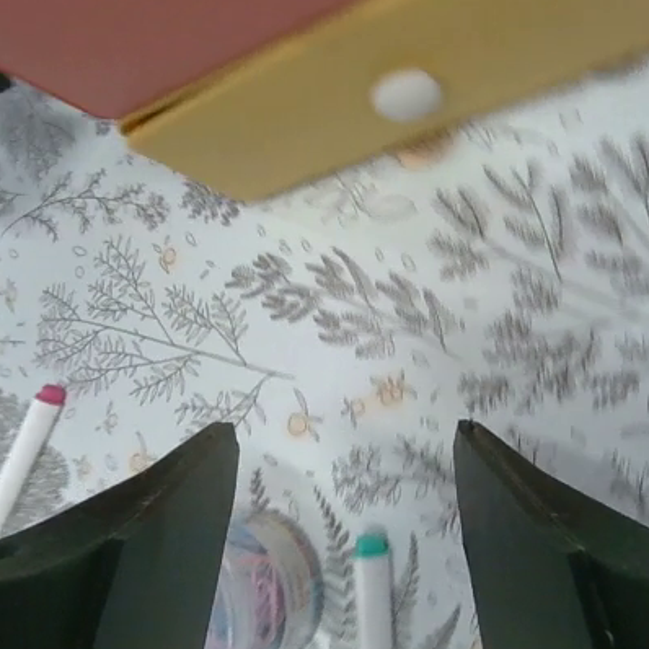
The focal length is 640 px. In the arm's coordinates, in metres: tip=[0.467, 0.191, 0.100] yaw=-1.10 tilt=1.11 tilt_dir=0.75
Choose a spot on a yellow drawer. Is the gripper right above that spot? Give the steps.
Yellow drawer: at (499, 28)
Spot straight below the gripper: (464, 445)
Offset right in the picture ≈ 0.031 m
Offset up in the picture ≈ 0.117 m
Picture right, in the arm's axes = (cos(yaw), sin(yaw)) = (cos(-1.10), sin(-1.10)) = (0.454, -0.891)
Picture up, in the arm's axes = (-sin(yaw), cos(yaw)) = (0.891, 0.454)
Move = offset right * picture right + offset up * picture up = 0.031 * (0.454, -0.891) + 0.117 * (0.891, 0.454) = (0.118, 0.025) m
Goal = tip + move = (0.467, 0.191) + (0.118, 0.025) = (0.585, 0.216) m
Length of the move = sqrt(0.118^2 + 0.025^2) = 0.121 m
Lined up (within 0.02 m)? 0.121 >= 0.02, so no
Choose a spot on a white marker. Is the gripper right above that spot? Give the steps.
White marker: at (46, 405)
Spot straight below the gripper: (464, 445)
Offset right in the picture ≈ -0.211 m
Offset up in the picture ≈ 0.020 m
Picture right, in the arm's axes = (cos(yaw), sin(yaw)) = (cos(-1.10), sin(-1.10)) = (0.454, -0.891)
Picture up, in the arm's axes = (-sin(yaw), cos(yaw)) = (0.891, 0.454)
Move = offset right * picture right + offset up * picture up = -0.211 * (0.454, -0.891) + 0.020 * (0.891, 0.454) = (-0.078, 0.197) m
Goal = tip + move = (0.467, 0.191) + (-0.078, 0.197) = (0.389, 0.388) m
Length of the move = sqrt((-0.078)^2 + 0.197^2) = 0.212 m
Lined up (within 0.02 m)? 0.212 >= 0.02, so no
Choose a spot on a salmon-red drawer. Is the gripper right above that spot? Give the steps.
Salmon-red drawer: at (108, 33)
Spot straight below the gripper: (464, 445)
Offset right in the picture ≈ -0.054 m
Offset up in the picture ≈ 0.104 m
Picture right, in the arm's axes = (cos(yaw), sin(yaw)) = (cos(-1.10), sin(-1.10)) = (0.454, -0.891)
Picture up, in the arm's axes = (-sin(yaw), cos(yaw)) = (0.891, 0.454)
Move = offset right * picture right + offset up * picture up = -0.054 * (0.454, -0.891) + 0.104 * (0.891, 0.454) = (0.068, 0.095) m
Goal = tip + move = (0.467, 0.191) + (0.068, 0.095) = (0.535, 0.286) m
Length of the move = sqrt(0.068^2 + 0.095^2) = 0.117 m
Lined up (within 0.02 m)? 0.117 >= 0.02, so no
